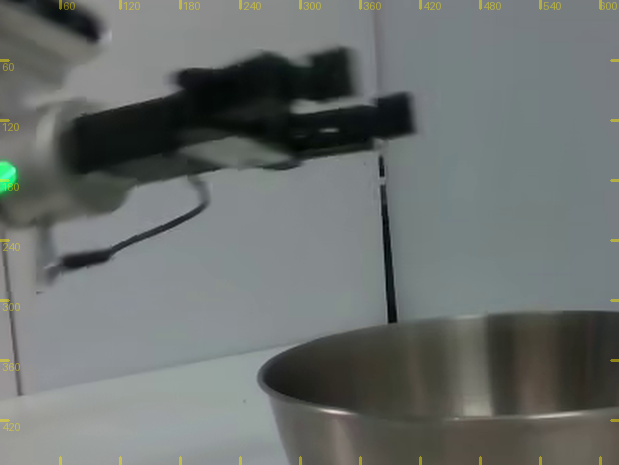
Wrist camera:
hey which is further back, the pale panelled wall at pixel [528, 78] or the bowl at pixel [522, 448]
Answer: Farther: the pale panelled wall
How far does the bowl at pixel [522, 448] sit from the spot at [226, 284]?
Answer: Approximately 650 mm.
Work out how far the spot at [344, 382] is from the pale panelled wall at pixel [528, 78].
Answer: Just about 444 mm.
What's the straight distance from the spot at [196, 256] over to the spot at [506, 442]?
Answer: Straight line: 640 mm.
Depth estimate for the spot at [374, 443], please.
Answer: It's about 335 mm away.
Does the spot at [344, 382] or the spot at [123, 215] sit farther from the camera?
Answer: The spot at [123, 215], I'd say.
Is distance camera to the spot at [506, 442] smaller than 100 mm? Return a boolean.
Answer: false
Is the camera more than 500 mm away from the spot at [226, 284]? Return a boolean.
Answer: true
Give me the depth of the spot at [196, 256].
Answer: About 927 mm from the camera.
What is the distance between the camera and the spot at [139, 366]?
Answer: I'd estimate 904 mm.
